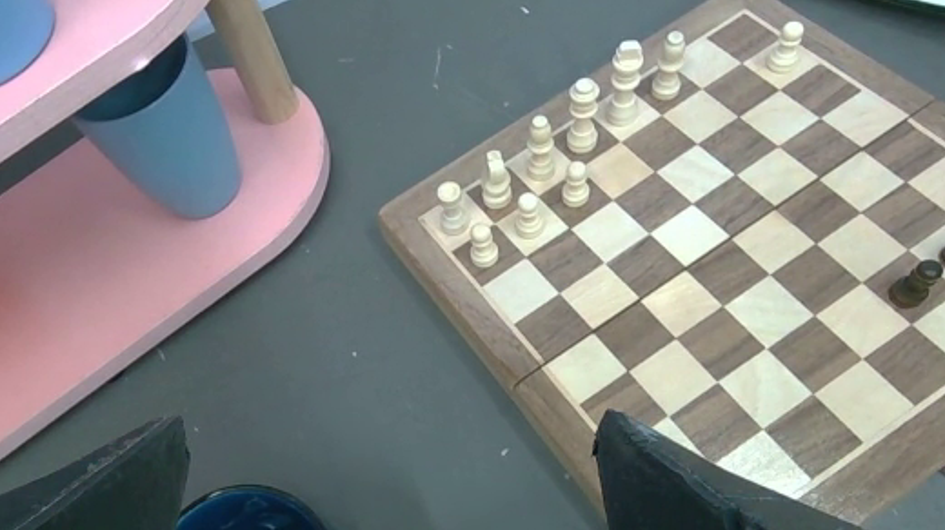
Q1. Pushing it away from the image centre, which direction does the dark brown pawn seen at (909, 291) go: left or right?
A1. right

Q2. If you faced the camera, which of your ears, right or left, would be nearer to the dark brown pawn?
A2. left

